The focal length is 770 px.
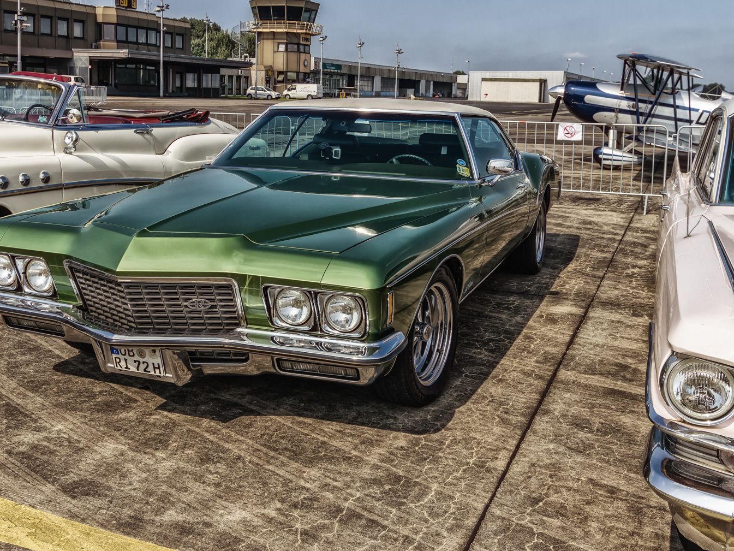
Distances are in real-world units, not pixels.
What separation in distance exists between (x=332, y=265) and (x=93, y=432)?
1459mm

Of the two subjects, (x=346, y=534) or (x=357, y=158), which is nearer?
(x=346, y=534)

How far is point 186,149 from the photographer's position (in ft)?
24.6

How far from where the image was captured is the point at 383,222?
149 inches

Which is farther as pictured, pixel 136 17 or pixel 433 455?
pixel 136 17

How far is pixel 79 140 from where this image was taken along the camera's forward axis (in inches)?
256

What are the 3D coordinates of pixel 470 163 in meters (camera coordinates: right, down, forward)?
(0.66, -0.71, 4.91)

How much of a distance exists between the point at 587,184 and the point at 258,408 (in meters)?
11.0

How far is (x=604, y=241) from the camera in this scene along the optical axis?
854 centimetres

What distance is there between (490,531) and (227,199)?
2160mm

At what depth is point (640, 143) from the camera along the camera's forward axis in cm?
1908

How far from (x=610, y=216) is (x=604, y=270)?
332cm

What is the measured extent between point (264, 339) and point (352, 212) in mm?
920

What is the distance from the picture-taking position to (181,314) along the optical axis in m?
3.43

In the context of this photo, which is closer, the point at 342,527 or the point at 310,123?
the point at 342,527

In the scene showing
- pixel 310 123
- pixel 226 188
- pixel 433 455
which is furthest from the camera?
pixel 310 123

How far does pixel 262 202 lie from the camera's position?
4007mm

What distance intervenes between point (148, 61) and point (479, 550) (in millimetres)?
66459

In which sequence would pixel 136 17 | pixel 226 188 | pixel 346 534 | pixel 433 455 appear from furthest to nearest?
pixel 136 17 > pixel 226 188 > pixel 433 455 > pixel 346 534

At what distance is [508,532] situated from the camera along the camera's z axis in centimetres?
291

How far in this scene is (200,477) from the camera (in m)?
3.24

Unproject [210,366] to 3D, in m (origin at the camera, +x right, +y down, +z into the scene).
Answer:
(-0.70, 0.41, 3.44)

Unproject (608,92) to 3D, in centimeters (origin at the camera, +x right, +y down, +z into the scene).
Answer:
(555, -420, 1782)
